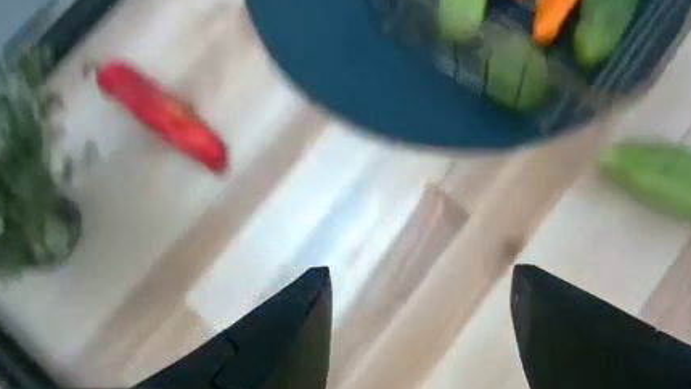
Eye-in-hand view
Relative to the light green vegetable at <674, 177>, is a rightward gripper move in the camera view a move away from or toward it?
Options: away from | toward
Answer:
toward
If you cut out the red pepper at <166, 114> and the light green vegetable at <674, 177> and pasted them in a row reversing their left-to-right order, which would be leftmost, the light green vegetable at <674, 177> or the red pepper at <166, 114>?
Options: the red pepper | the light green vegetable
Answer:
the light green vegetable
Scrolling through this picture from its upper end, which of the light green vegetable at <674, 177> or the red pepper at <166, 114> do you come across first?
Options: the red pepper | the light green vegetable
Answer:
the red pepper
